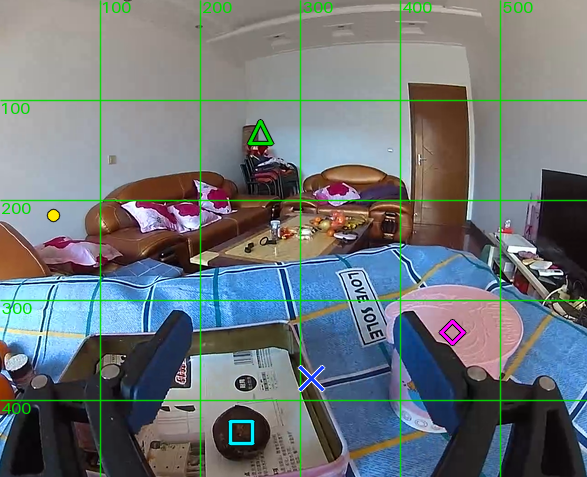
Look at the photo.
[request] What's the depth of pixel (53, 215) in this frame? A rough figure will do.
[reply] 1.7 meters or so.
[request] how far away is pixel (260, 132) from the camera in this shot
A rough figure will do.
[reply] Approximately 4.3 meters.
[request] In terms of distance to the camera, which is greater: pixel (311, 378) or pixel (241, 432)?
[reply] Pixel (311, 378) is more distant.
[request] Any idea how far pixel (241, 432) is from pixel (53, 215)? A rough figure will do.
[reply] Straight line: 2.5 meters.
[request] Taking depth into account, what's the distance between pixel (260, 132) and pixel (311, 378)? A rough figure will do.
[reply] 4.5 meters or so.
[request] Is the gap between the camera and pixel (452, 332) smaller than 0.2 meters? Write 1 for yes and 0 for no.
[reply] 1
